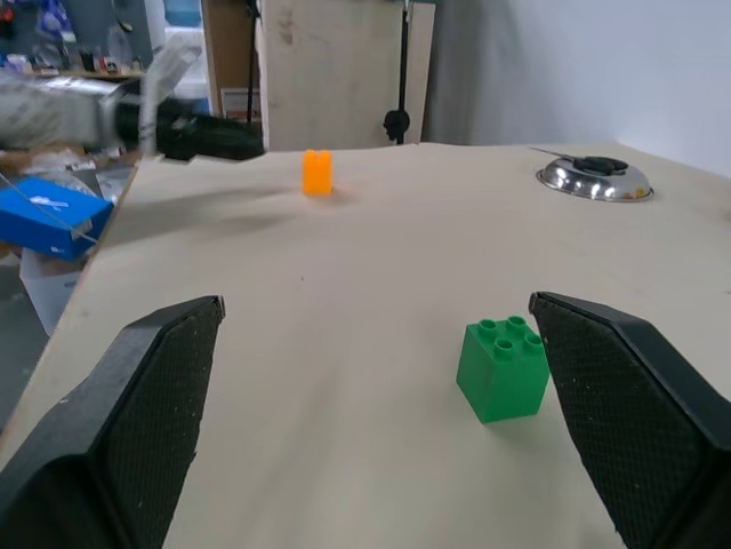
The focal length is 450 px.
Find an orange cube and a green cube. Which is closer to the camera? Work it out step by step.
Orange cube: pixel (316, 172), depth: about 48.8 cm
Green cube: pixel (503, 370), depth: about 21.2 cm
Depths: 21.2 < 48.8
Closer: green cube
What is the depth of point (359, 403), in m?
0.23
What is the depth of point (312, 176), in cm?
49.2
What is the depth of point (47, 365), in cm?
25.5
